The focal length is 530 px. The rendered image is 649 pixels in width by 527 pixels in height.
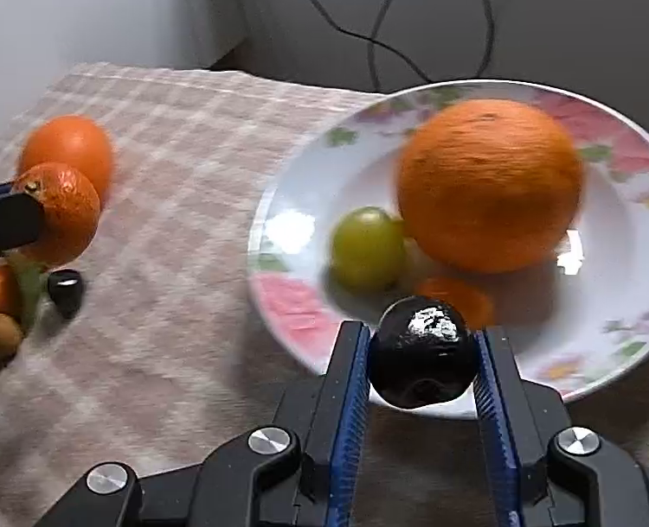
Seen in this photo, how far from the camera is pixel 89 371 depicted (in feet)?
0.778

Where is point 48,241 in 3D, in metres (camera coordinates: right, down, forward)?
(-0.103, -0.005, 0.180)

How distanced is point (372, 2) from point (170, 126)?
33.6 centimetres

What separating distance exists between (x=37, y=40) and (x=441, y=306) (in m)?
0.555

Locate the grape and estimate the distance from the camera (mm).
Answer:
(367, 248), 200 mm

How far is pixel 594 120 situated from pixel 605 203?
44 millimetres

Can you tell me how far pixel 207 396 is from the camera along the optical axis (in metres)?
0.214

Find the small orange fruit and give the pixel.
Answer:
(456, 300)

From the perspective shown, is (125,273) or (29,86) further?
(29,86)

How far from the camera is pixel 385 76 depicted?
25.25 inches

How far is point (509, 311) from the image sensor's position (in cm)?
19.5

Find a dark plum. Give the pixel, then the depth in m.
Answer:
(67, 291), 0.256 m

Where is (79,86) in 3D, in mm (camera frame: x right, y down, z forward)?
(-245, -162, 461)

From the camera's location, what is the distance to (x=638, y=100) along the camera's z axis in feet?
1.604

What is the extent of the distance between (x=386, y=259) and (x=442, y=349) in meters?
0.092

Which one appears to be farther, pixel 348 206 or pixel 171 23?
pixel 171 23

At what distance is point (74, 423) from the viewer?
21.8cm

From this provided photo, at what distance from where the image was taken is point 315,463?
7.9 cm

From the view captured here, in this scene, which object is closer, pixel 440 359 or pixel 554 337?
pixel 440 359

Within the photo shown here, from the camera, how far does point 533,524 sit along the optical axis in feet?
0.219
